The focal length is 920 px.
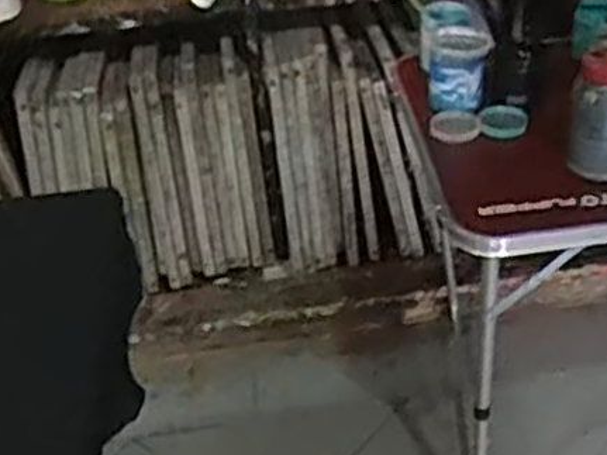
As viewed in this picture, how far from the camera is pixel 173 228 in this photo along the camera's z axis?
78.30 inches

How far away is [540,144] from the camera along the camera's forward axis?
4.841 feet

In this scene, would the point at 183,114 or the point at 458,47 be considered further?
the point at 183,114

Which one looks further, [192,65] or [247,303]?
[247,303]

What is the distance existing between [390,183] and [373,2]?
1.241 feet

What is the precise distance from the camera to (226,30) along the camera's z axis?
1.786 meters

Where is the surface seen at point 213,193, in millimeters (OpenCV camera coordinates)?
(-186, -70, 1956)

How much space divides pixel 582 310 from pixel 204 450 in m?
0.876

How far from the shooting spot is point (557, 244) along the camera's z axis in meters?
1.243

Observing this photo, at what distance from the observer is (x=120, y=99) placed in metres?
1.773

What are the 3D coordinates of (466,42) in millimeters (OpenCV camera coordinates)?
(262, -296, 1471)

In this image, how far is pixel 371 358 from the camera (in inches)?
81.73

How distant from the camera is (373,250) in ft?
6.780

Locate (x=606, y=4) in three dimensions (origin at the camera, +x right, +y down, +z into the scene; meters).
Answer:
(0.500, -0.368, 1.499)

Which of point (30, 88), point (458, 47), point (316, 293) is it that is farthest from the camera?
point (316, 293)

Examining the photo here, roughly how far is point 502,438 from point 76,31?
3.734 feet

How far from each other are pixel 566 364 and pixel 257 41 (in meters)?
0.925

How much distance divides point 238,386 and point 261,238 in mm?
338

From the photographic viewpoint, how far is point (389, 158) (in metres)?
1.904

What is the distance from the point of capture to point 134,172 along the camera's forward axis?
1.868 meters

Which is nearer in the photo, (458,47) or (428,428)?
(458,47)

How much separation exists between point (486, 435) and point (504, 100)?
68.0 cm

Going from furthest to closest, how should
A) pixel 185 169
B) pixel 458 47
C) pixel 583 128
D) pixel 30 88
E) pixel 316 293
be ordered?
1. pixel 316 293
2. pixel 185 169
3. pixel 30 88
4. pixel 458 47
5. pixel 583 128
